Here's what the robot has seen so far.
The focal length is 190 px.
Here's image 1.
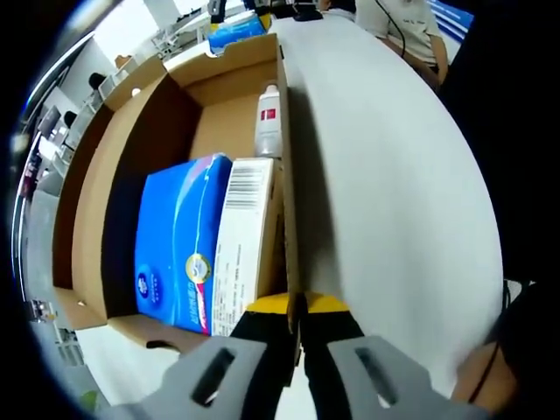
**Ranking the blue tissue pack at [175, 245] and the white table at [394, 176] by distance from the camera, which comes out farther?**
the white table

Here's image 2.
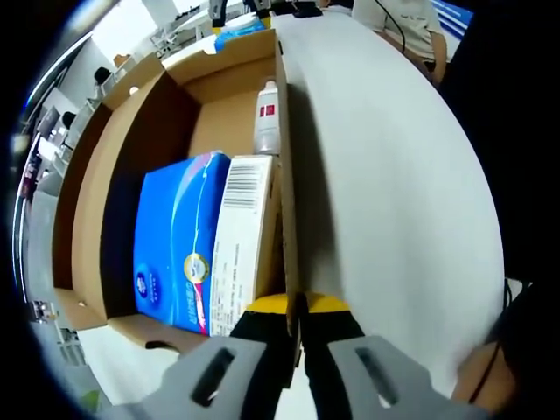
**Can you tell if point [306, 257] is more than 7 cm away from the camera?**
yes

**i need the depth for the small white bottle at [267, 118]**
15.8 cm.

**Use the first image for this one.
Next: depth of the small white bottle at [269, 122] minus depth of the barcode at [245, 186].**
It's 5.4 cm farther away.

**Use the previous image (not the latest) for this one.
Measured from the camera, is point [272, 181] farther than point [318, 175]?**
no

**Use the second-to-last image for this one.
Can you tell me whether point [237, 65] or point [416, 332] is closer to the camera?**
Point [416, 332] is the nearer one.

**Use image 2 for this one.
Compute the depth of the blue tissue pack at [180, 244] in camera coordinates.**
I'd say 10.9 cm.

